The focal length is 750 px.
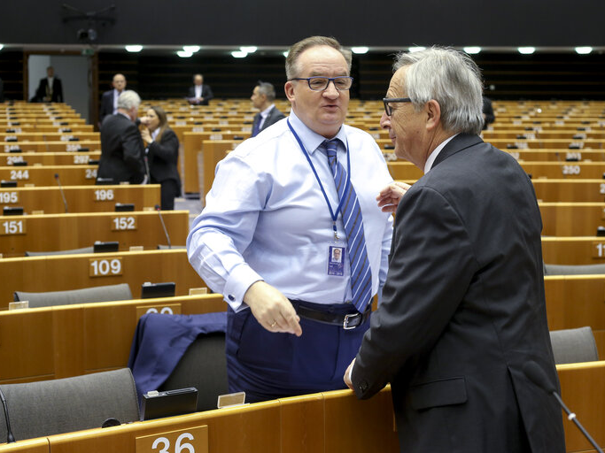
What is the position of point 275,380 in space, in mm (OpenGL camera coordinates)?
(-66, -371, -1800)

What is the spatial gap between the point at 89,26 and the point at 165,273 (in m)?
12.7

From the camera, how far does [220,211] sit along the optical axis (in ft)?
5.71

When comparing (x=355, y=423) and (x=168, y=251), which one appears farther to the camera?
(x=168, y=251)

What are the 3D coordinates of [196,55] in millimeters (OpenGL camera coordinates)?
(-2886, 4653, -20197)

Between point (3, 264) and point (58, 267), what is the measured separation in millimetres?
271

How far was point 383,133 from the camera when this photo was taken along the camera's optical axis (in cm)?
1021

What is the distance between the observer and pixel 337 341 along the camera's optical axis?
181cm

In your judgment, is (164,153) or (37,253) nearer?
(37,253)

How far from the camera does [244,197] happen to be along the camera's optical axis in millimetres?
1744

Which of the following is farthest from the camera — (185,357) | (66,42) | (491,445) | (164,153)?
(66,42)

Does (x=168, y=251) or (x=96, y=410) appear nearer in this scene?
(x=96, y=410)

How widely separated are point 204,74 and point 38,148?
12.3 meters

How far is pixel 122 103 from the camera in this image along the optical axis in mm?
6265

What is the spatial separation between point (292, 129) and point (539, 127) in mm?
10499

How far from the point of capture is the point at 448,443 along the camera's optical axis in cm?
126

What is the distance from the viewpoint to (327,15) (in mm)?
16587

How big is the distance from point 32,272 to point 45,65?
18584 millimetres

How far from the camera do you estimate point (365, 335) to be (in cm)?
135

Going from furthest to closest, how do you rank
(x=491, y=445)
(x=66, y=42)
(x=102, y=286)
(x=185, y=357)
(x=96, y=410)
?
(x=66, y=42), (x=102, y=286), (x=185, y=357), (x=96, y=410), (x=491, y=445)

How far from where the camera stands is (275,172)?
5.88ft

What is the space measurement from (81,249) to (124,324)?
5.62ft

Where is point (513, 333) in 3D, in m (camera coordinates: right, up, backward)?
(0.36, -0.18, -1.27)
